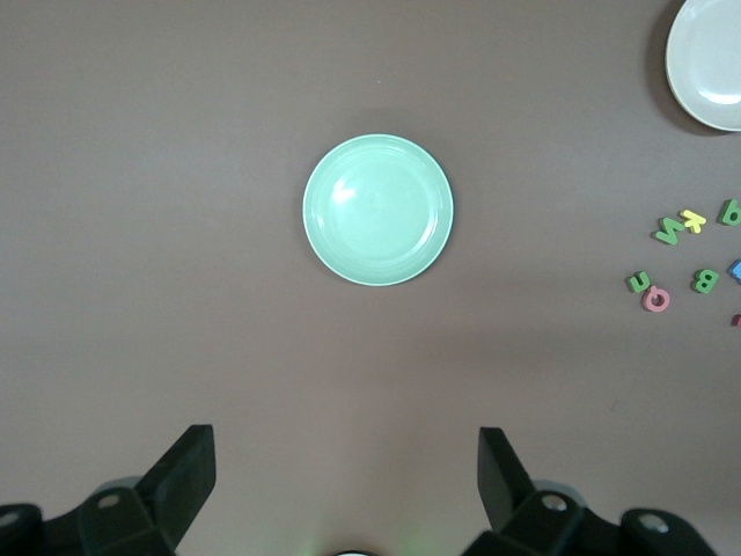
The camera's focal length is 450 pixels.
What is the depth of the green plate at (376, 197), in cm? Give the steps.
Actual span ≈ 20.0 cm
Opposite edges: (378, 134), (378, 285)
Span in the image = 285 − 134 = 151 px
Depth = focal length × actual span / span in the image = 450 × 20.0 / 151 = 59.6 cm
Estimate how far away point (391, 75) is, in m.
0.597
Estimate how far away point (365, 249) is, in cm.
62.8
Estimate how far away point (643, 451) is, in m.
0.665
